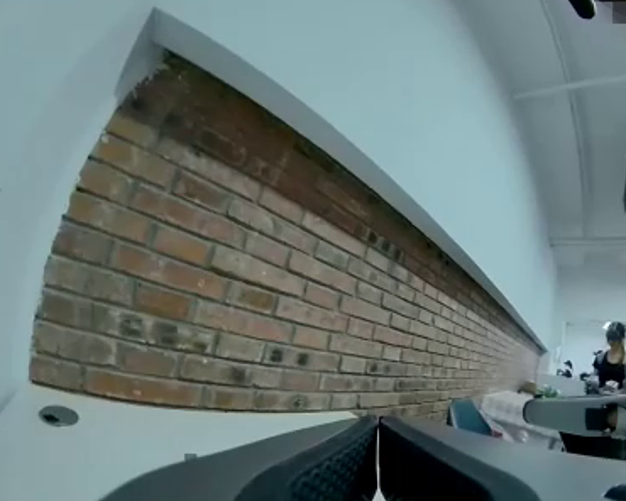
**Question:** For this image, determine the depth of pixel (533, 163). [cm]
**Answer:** I'd say 203.9 cm.

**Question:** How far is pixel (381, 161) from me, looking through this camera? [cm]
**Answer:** Roughly 65.1 cm.

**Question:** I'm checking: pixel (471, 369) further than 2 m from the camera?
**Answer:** No.

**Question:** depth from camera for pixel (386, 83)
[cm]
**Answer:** Looks like 68.1 cm.

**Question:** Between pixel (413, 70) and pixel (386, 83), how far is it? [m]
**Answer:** About 0.206 m apart.

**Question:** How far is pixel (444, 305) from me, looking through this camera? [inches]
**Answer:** It's roughly 42.5 in from the lens.

